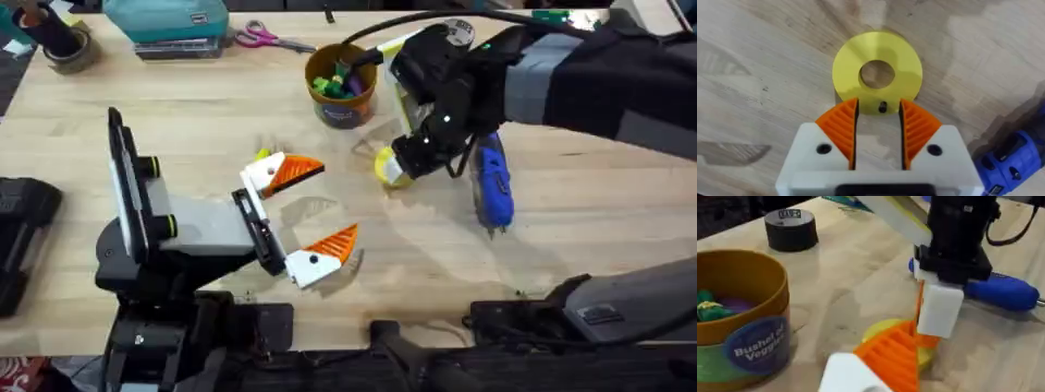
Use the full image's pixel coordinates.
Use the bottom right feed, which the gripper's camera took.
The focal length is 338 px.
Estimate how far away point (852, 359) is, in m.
0.15
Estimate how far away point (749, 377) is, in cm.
33.4
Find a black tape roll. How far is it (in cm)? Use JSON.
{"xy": [790, 230], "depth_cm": 56.9}
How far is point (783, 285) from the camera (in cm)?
32.4
